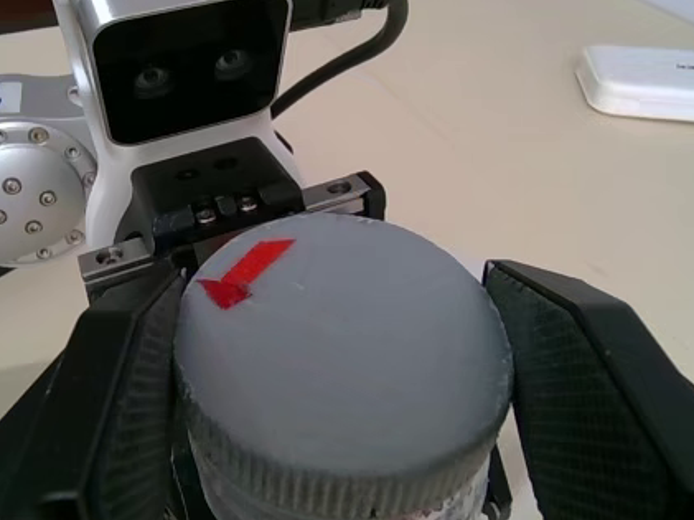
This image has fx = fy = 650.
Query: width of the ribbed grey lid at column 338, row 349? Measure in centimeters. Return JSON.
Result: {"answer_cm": 4.6}
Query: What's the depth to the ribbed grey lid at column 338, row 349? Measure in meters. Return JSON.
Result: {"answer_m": 0.090}
